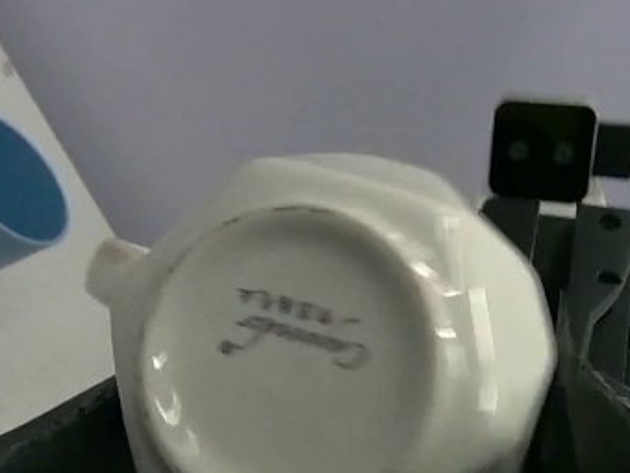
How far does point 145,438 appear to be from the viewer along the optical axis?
0.399ft

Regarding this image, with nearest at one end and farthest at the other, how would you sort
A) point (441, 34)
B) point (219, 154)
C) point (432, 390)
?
1. point (432, 390)
2. point (441, 34)
3. point (219, 154)

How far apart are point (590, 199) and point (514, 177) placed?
3.3 cm

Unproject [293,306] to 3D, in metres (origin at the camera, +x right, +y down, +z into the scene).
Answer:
(-0.003, 0.012, 0.123)

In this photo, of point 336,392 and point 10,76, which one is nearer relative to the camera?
point 336,392

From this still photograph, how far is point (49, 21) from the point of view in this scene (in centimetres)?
79.8

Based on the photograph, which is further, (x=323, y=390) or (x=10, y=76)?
(x=10, y=76)

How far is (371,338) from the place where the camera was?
4.72 inches

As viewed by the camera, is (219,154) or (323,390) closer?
(323,390)

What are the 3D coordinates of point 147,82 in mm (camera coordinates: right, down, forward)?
(-171, -157, 784)

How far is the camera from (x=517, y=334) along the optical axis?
13.0cm

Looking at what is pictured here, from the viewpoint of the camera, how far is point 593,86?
0.679m

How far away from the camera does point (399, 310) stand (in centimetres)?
11.9

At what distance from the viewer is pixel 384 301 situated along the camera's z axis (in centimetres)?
12.0

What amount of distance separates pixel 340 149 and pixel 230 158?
0.116 m

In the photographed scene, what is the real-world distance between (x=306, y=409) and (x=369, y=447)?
0.49 inches

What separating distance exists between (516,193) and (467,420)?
0.197 metres

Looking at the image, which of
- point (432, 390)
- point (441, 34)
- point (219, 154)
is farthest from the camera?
point (219, 154)

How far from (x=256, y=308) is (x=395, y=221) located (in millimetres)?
28

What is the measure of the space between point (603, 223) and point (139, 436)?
0.632 ft

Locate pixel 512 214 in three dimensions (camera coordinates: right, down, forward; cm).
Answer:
(7.4, -0.8, 26.6)

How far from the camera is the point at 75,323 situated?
619 millimetres

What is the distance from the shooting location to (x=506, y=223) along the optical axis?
0.865 ft
